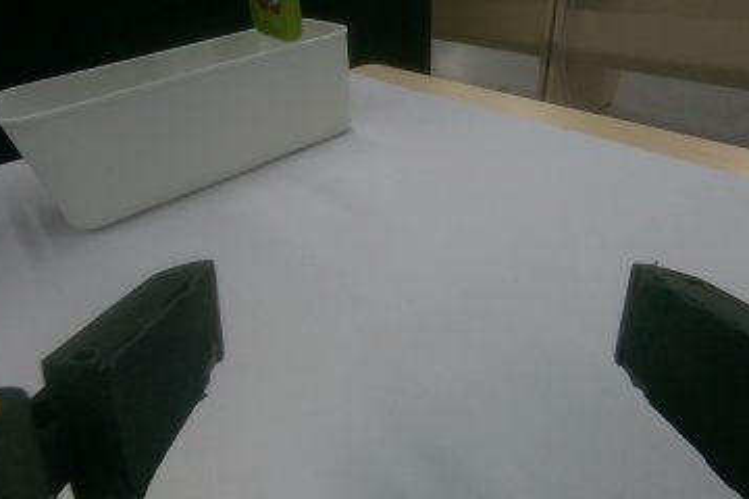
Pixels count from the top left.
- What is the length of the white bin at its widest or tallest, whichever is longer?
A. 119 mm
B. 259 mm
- B
